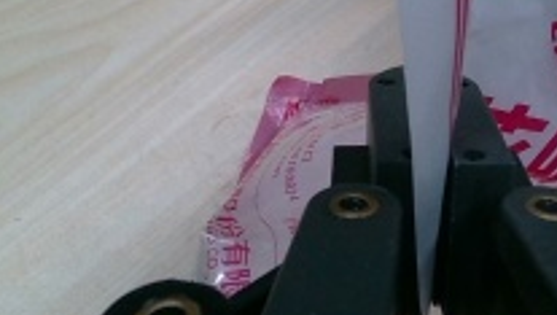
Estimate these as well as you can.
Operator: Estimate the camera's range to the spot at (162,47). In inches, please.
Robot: That's 10.0in.
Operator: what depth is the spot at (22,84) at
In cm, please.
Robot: It's about 24.3cm away.
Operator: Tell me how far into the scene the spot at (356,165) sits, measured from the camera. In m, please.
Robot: Around 0.094m.
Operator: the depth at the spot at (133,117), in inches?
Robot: The depth is 9.3in.
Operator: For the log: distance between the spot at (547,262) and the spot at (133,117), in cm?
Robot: Close to 19.7cm.
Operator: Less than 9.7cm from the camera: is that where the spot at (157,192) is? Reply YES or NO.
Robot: NO.
